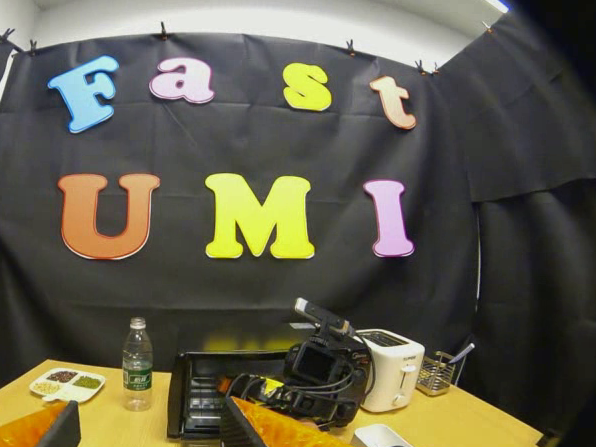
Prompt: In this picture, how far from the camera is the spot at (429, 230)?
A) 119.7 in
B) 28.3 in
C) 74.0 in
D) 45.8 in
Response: D

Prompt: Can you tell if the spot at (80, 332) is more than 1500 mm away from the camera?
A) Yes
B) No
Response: B

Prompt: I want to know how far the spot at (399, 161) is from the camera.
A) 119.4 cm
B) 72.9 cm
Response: A

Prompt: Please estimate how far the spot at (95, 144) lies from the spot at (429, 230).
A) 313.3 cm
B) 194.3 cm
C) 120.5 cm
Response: C

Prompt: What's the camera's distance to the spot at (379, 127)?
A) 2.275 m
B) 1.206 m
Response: B

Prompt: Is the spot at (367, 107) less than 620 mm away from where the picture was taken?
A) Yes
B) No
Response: B

